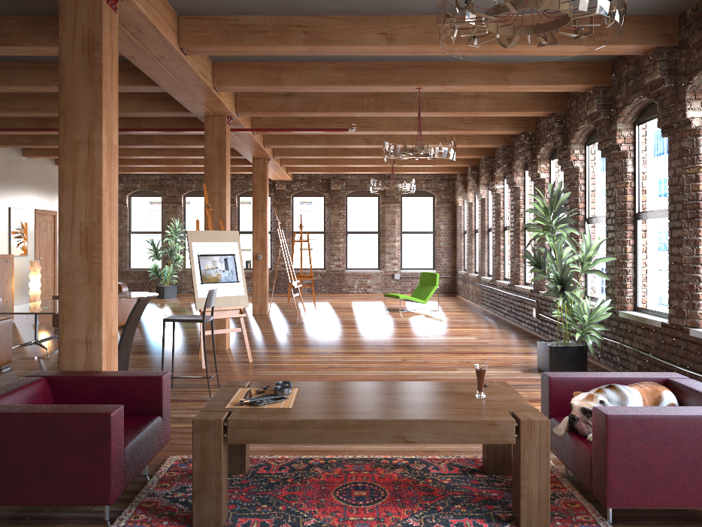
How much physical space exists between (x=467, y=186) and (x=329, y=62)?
30.6 feet

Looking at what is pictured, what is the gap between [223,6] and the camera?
5.48 meters

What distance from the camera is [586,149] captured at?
8527 millimetres

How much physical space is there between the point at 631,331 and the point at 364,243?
37.9 ft

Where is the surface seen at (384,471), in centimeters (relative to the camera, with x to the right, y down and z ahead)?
(20, 127, 410)

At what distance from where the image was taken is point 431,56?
700 cm

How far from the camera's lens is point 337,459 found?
4316 millimetres

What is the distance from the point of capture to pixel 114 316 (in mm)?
4526

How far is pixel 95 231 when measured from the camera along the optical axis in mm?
4293

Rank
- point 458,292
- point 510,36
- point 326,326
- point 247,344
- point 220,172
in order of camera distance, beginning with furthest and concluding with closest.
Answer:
point 458,292 → point 326,326 → point 220,172 → point 247,344 → point 510,36

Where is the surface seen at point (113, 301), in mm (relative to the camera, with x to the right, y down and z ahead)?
(-1608, 253, 4495)

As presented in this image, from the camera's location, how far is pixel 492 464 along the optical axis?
405cm

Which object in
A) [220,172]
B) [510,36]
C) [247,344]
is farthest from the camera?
[220,172]

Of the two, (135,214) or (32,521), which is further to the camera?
(135,214)

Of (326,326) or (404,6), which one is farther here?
(326,326)

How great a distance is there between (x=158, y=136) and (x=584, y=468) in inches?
387

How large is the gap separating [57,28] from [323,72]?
2.70 m

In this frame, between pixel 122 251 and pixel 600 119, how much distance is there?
13.9 m

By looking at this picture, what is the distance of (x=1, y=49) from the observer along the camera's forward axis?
5811 mm

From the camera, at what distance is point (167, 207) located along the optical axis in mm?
17893

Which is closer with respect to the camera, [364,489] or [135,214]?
[364,489]

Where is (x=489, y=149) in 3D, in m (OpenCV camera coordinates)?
(2.73, -2.25, 13.06)

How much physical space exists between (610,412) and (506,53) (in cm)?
184
